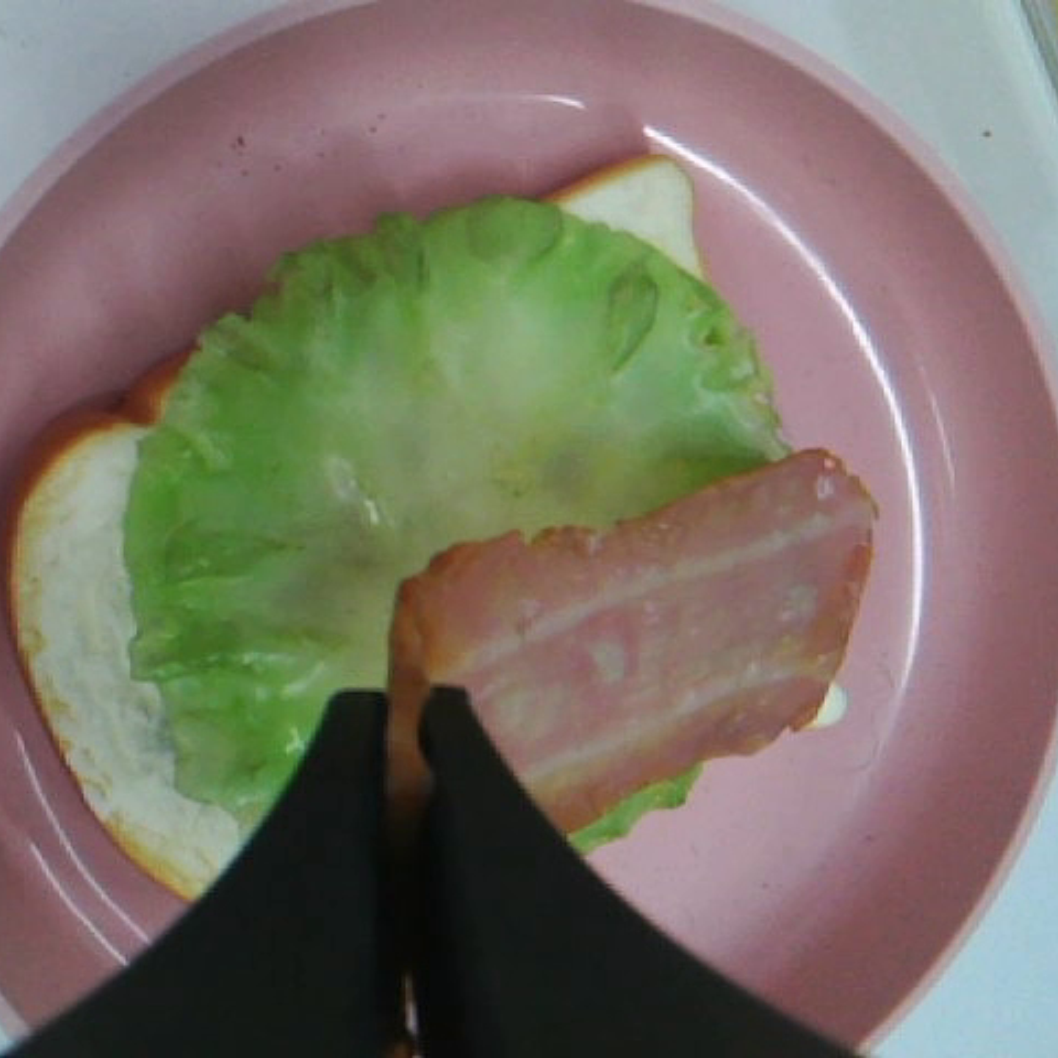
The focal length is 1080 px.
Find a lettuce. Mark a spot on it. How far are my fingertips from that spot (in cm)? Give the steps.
Where the fingertips would meet: pixel (389, 766), depth ≈ 12.1 cm
Lettuce: pixel (486, 369), depth ≈ 17.4 cm
Forward = object depth - fingertip depth = 17.4 - 12.1 = 5.3 cm
Right of the fingertips ≈ 1.5 cm
Down from the fingertips ≈ -5.0 cm
Total distance = √(forward² + right² + down²) = √(5.3² + 1.5² + (-5.0)²) = 7.4 cm
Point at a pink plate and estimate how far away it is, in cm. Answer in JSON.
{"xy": [827, 865], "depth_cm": 22.0}
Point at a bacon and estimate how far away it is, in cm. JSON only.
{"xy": [642, 649], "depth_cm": 14.3}
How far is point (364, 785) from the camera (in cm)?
9.4
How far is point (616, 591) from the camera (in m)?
0.14
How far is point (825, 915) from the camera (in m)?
0.22
